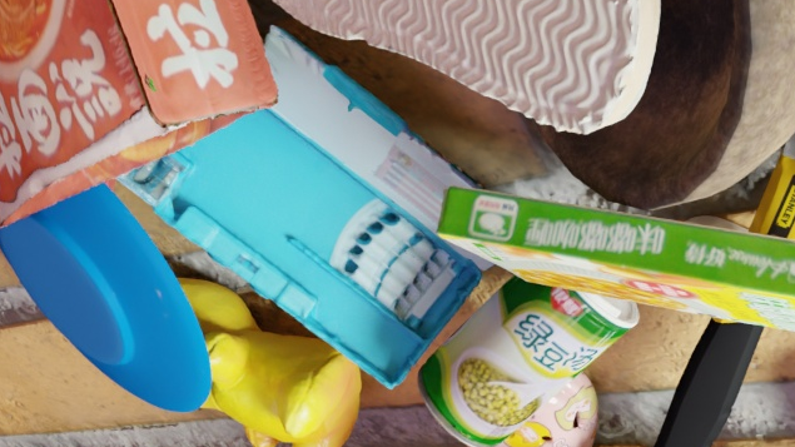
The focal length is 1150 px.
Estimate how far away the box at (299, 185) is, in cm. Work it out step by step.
Edge pixels: (129, 172), (404, 380)
True span ≈ 19.7 cm
Span in the image = √((404 - 129)² + (380 - 172)²) = 345 px
Distance = focal length · true span / span in the image = 1150 · 19.7 / 345 = 65.7 cm
